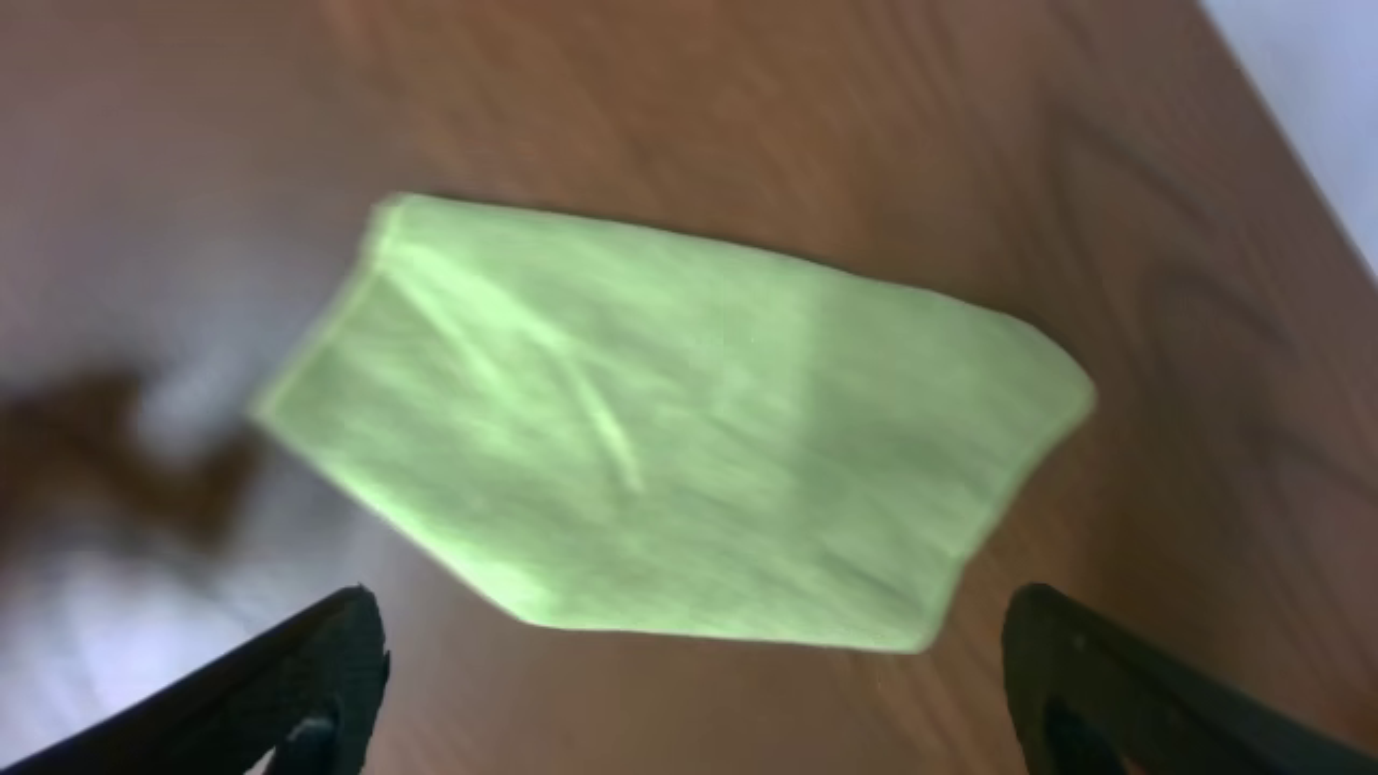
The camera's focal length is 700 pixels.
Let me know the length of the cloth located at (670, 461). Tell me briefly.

Probably 34 cm.

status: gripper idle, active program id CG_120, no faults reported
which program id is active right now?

CG_120

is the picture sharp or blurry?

it's pretty blurry, with soft edges and little fine detail.

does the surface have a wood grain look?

yes, it does

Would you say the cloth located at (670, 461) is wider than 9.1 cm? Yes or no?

yes

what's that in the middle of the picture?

it's a light green piece of cloth lying flat with a few creases.

